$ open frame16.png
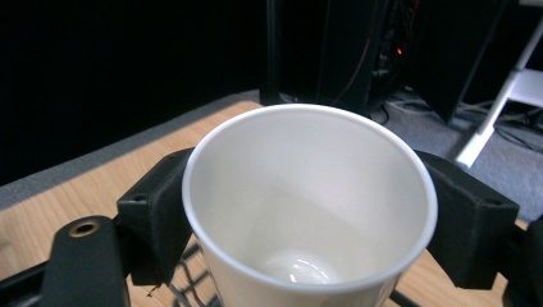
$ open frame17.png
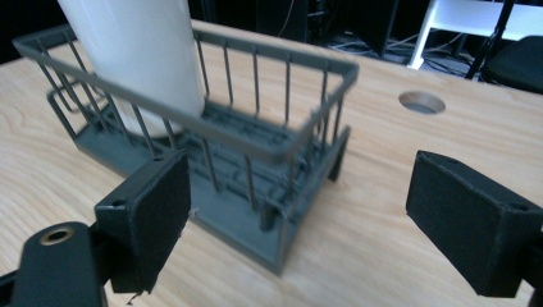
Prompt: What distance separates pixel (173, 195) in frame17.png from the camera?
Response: 3.3 inches

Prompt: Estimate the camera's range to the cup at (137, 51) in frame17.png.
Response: 6.2 inches

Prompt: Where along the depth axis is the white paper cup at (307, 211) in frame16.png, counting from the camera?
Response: 5.5 inches

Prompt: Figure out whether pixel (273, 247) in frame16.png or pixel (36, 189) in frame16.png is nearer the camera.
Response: pixel (273, 247) in frame16.png

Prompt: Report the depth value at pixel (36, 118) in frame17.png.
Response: 12.2 inches

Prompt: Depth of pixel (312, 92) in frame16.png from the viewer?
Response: 59.0 inches

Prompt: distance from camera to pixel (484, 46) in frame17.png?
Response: 29.6 inches

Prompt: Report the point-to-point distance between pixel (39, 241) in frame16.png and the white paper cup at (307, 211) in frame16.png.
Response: 13.2 inches

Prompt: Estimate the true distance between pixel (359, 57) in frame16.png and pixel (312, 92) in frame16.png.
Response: 12.4 inches

